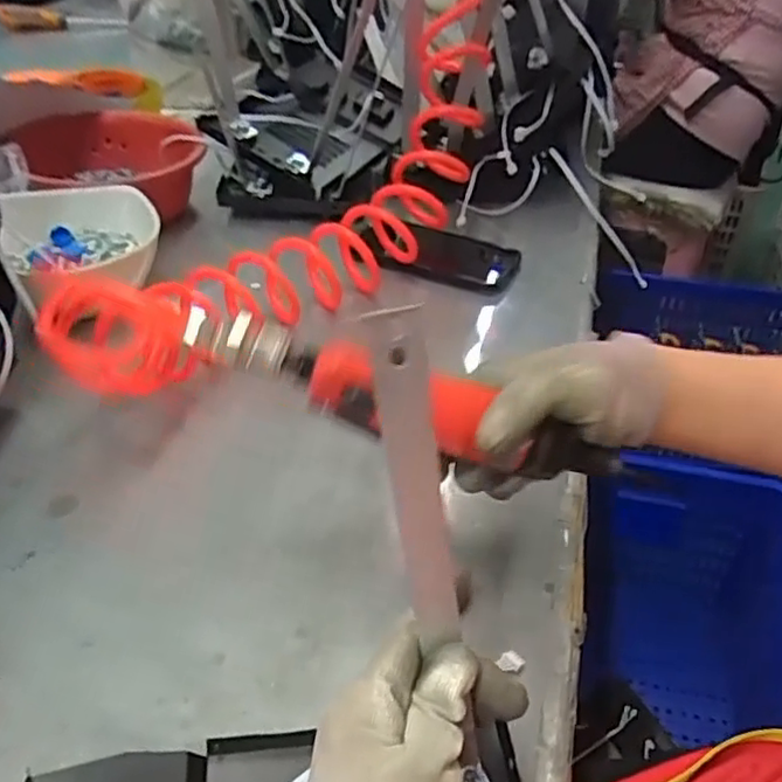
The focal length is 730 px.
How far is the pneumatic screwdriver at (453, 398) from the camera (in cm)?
40.2
